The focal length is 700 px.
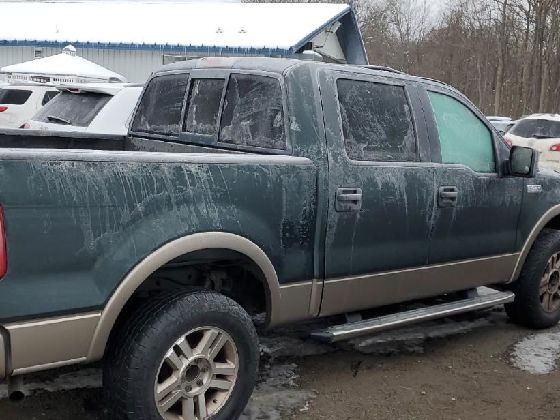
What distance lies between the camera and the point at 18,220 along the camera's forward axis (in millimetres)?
2721

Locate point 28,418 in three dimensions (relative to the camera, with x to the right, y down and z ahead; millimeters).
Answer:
(-1392, 1155, 3716)

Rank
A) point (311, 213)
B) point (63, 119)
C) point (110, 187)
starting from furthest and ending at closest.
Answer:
1. point (63, 119)
2. point (311, 213)
3. point (110, 187)

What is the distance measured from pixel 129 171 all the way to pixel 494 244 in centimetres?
309

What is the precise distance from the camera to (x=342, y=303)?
164 inches

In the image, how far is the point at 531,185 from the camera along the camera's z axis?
17.9ft

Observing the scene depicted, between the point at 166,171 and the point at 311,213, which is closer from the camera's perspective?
the point at 166,171

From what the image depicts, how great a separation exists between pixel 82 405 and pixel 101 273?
4.30 feet

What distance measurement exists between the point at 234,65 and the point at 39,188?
1889 millimetres

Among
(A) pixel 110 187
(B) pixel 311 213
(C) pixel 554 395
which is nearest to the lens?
(A) pixel 110 187

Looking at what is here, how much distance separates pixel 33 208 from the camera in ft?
9.05

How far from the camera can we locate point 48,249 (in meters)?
2.80

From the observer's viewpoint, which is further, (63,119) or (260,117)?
(63,119)

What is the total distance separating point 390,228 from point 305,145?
82 cm

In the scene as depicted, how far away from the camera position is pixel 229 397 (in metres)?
3.52

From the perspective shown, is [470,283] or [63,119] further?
[63,119]

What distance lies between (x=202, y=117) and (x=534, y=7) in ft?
127

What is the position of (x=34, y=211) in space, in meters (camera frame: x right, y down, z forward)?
(-0.99, 0.01, 2.76)

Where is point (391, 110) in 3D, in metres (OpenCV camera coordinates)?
(0.69, -0.62, 4.51)

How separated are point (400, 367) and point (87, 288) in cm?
267

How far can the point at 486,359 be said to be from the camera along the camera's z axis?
5171 mm

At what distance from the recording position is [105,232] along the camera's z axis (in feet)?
9.76

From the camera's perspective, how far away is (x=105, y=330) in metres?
3.04
